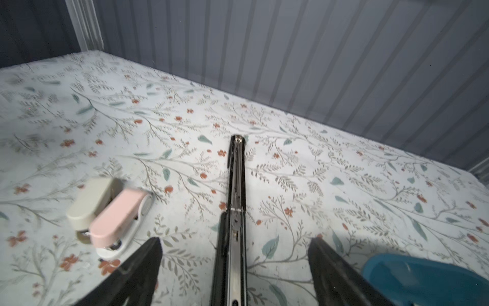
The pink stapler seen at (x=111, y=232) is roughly 0.041 metres across.
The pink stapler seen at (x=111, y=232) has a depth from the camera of 0.153 metres.
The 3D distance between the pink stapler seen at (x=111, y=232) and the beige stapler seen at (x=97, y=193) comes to 0.047 metres.
